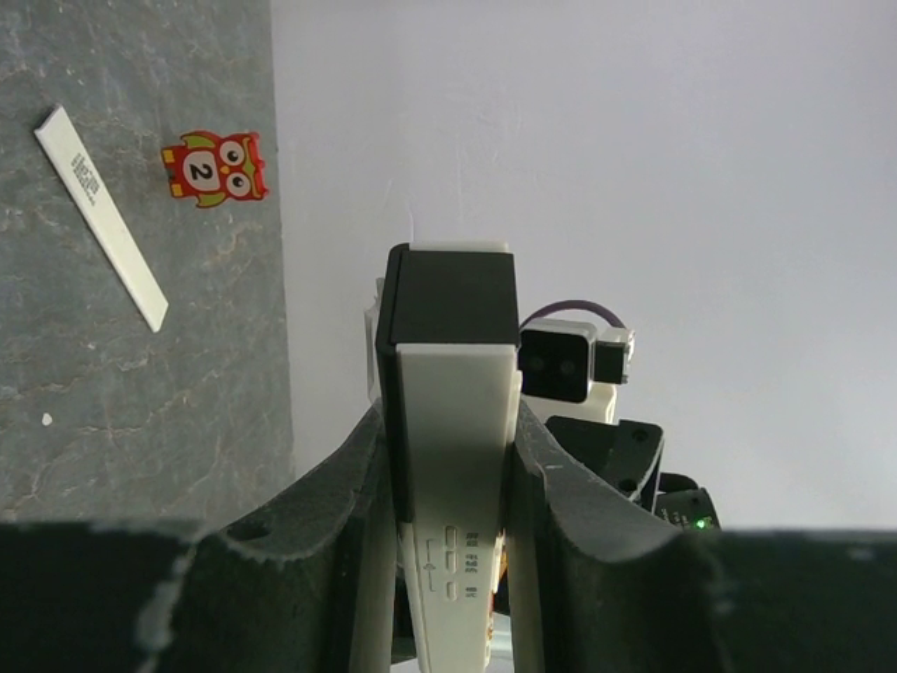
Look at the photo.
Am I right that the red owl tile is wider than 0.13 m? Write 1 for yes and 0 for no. 0
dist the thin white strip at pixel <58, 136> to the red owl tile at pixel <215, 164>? approximately 0.140 m
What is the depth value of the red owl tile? approximately 0.448 m
